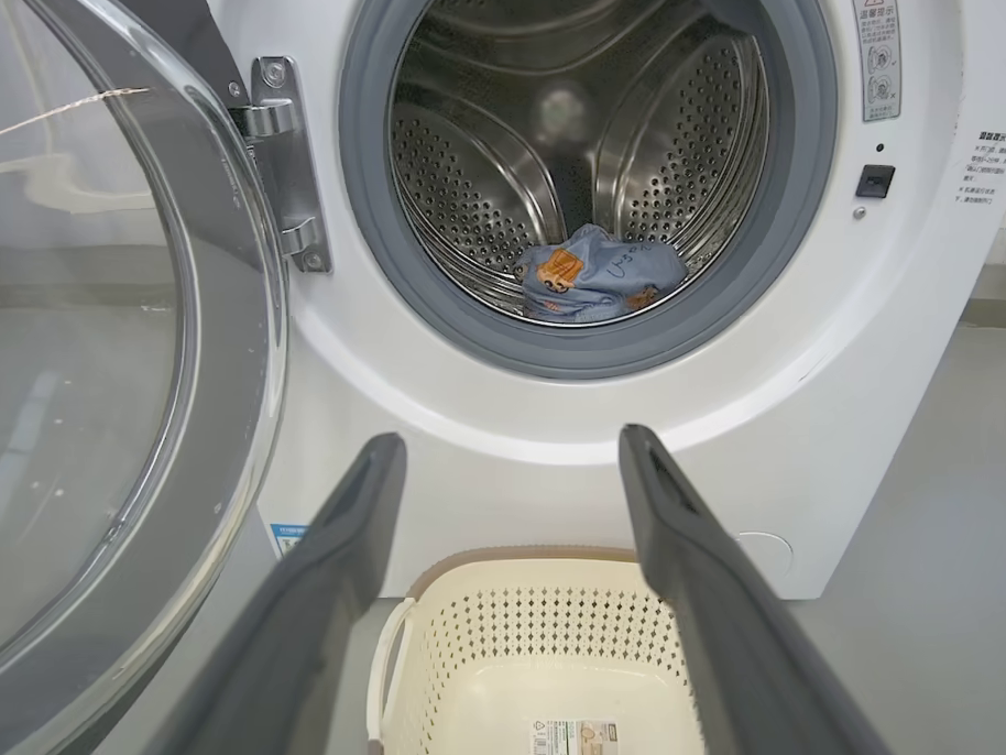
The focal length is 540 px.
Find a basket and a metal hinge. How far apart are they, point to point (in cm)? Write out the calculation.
Basket: at (531, 653), depth ≈ 53.0 cm
Metal hinge: at (271, 121), depth ≈ 32.3 cm
Gap across the image ≈ 46.5 cm
Depth gap = 53.0 - 32.3 = 20.7 cm
Distance = sqrt(gap across the image^2 + depth gap^2) = sqrt(46.5^2 + 20.7^2) = 50.9 cm
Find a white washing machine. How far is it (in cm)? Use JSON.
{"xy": [188, 212], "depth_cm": 24.1}
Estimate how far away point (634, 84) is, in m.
0.632
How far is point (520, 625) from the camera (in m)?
0.520
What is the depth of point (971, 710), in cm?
49.3
